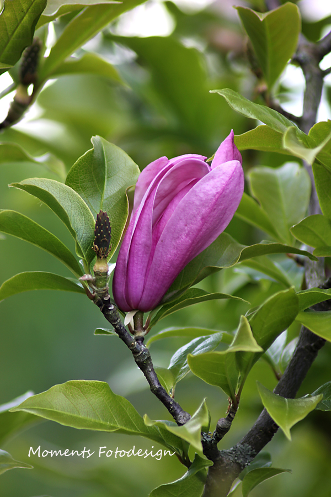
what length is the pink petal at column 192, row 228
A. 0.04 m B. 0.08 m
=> B.
